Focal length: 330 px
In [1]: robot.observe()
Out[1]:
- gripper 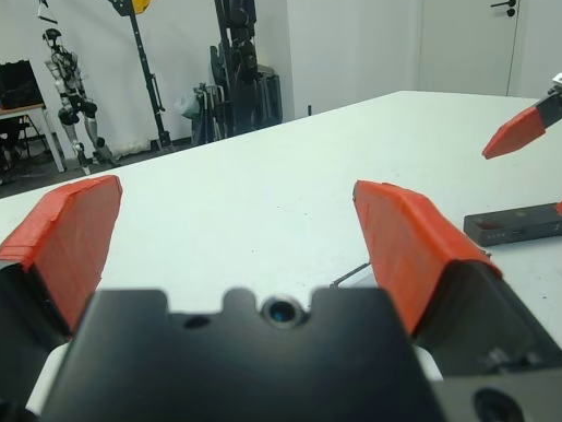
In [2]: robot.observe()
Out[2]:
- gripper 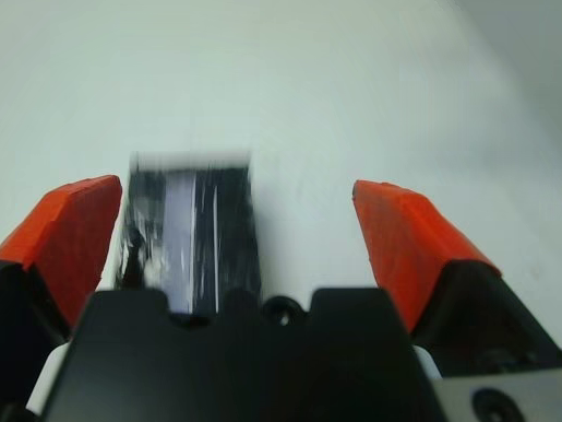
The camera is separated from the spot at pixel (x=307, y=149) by 0.22 m.
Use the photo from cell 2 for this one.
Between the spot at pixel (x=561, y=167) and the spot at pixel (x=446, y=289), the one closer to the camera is the spot at pixel (x=446, y=289).
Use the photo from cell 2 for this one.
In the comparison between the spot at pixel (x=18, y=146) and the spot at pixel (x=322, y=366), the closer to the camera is the spot at pixel (x=322, y=366).
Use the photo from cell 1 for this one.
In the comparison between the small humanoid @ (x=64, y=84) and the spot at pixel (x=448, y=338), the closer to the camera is the spot at pixel (x=448, y=338).
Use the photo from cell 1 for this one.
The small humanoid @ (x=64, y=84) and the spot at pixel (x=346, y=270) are 2.34 m apart.
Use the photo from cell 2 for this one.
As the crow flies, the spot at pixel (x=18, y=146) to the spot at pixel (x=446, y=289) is 0.22 m.
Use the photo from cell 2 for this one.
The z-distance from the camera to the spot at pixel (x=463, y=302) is 0.08 m.
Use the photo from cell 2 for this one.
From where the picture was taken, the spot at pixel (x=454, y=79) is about 0.30 m away.
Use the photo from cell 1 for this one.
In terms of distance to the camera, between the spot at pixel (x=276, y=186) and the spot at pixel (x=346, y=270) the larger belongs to the spot at pixel (x=276, y=186).
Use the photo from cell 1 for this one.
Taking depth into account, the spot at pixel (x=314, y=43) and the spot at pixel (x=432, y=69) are 0.89 m apart.
